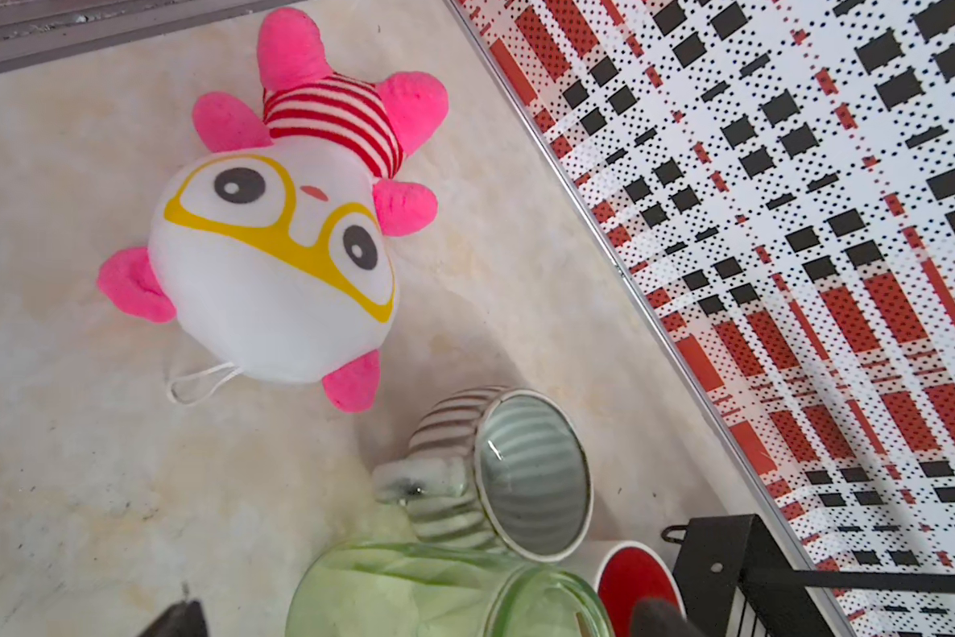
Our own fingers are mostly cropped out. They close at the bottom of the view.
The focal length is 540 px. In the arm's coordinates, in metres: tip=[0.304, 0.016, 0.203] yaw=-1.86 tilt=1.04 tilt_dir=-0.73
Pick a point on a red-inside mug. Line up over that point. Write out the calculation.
Red-inside mug: pixel (629, 576)
Spot straight below the gripper: (154, 605)
Offset right in the image ≈ 0.247 m
Offset up in the image ≈ 0.012 m
Image right, in the arm's axes = (cos(yaw), sin(yaw)) = (cos(-1.86), sin(-1.86)) = (-0.285, -0.958)
Image up, in the arm's axes = (-sin(yaw), cos(yaw)) = (0.958, -0.285)
Move = offset right · image right + offset up · image up = 0.247 · (-0.285, -0.958) + 0.012 · (0.958, -0.285) = (-0.059, -0.240) m
Target = tip + move = (0.304, 0.016) + (-0.059, -0.240) = (0.245, -0.224) m
Length of the move = √((-0.059)² + (-0.240)²) = 0.247 m
Lined up before moving (within 0.02 m)? 0.247 ≥ 0.02, so no
